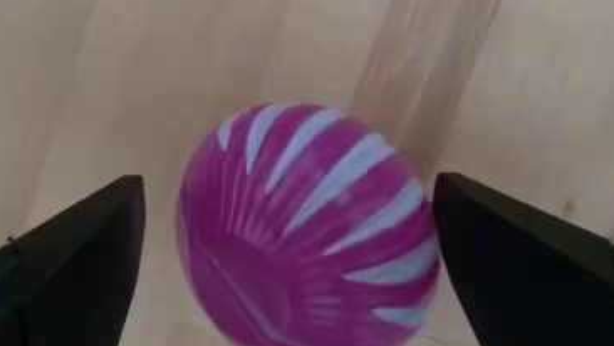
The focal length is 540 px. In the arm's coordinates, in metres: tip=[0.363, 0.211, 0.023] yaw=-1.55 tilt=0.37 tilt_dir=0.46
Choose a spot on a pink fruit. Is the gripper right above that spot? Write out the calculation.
Pink fruit: at (306, 225)
Spot straight below the gripper: (286, 195)
Offset right in the picture ≈ 0.005 m
Offset up in the picture ≈ -0.002 m
Picture right, in the arm's axes = (cos(yaw), sin(yaw)) = (cos(-1.55), sin(-1.55)) = (0.021, -1.000)
Picture up, in the arm's axes = (-sin(yaw), cos(yaw)) = (1.000, 0.021)
Move = offset right * picture right + offset up * picture up = 0.005 * (0.021, -1.000) + (-0.002) * (1.000, 0.021) = (-0.002, -0.005) m
Goal = tip + move = (0.363, 0.211) + (-0.002, -0.005) = (0.361, 0.206) m
Length of the move = sqrt((-0.002)^2 + (-0.005)^2) = 0.005 m
Lined up (within 0.02 m)? 0.005 < 0.02, so yes
